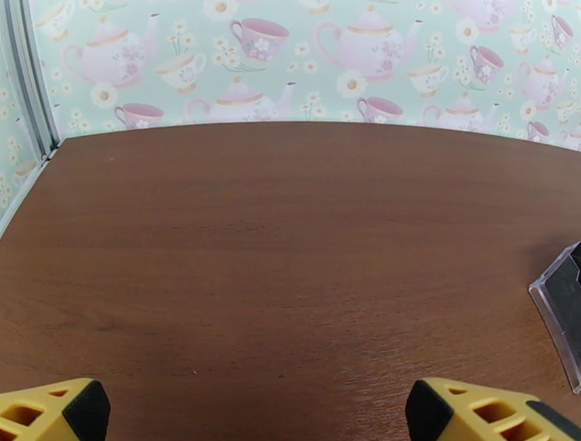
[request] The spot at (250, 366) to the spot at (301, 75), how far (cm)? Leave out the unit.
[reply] 33.5
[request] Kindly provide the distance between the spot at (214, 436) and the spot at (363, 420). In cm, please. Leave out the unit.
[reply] 8.0
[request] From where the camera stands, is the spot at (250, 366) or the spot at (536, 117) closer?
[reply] spot at (250, 366)
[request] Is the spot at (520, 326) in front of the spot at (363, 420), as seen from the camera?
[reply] no
